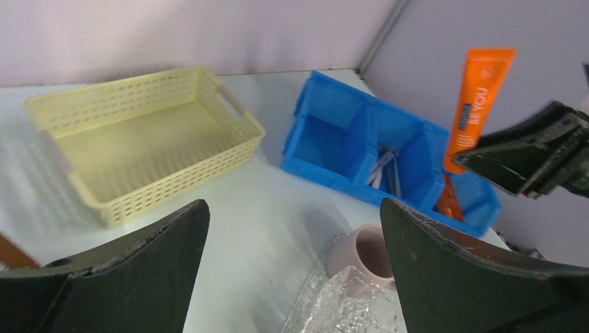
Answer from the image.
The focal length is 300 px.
Along the tool axis, the orange tube near (487, 64) sits beyond the tool tip by 19.4 cm.
In the left-right direction, the orange tube near (487, 64) is displaced from the claw by 19.8 cm right.
